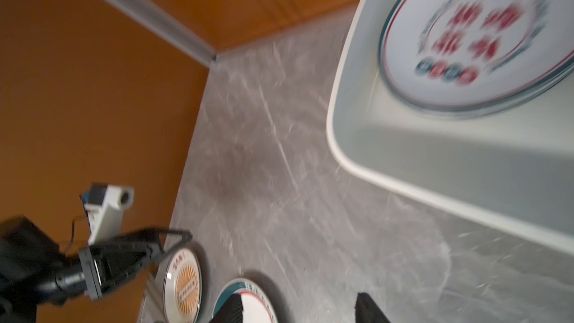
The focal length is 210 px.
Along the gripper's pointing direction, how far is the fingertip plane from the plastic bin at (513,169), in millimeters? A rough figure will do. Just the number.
143
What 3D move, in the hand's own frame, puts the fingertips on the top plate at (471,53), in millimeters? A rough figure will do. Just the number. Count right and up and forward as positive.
200, 100, 215
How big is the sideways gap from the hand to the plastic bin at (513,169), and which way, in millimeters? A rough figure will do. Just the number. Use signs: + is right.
230
